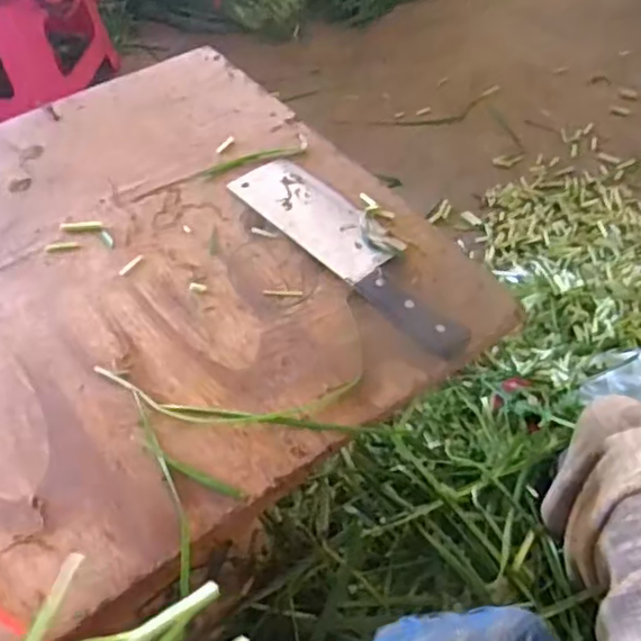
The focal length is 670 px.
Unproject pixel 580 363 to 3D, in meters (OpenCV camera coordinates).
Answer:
(0.383, 0.064, 0.990)

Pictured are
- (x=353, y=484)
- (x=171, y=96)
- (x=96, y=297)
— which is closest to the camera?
(x=96, y=297)

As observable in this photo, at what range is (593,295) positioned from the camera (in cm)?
105.9

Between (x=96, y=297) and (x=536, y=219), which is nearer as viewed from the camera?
(x=96, y=297)

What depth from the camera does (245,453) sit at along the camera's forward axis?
1.512ft

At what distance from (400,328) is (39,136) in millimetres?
439

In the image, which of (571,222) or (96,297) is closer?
(96,297)

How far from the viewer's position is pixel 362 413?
0.481 m

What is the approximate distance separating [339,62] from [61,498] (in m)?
1.355

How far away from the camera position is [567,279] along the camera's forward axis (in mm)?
1080

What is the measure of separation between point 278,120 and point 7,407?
38.6 centimetres

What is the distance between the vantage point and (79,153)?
0.672 metres

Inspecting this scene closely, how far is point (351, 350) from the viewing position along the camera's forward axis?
0.509 metres

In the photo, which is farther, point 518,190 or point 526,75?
point 526,75

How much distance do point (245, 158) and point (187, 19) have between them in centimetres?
116.6

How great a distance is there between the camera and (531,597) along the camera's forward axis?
21.67 inches

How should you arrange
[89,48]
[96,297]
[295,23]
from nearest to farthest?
[96,297] → [89,48] → [295,23]

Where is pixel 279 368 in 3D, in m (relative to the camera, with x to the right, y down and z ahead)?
(-0.031, 0.036, 0.505)

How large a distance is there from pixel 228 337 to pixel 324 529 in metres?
0.230

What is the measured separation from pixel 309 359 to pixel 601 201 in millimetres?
901

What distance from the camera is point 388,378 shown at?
1.620 feet

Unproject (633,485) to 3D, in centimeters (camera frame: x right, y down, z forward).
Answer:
(20.2, 10.6, 43.3)

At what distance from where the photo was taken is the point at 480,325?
0.523 m
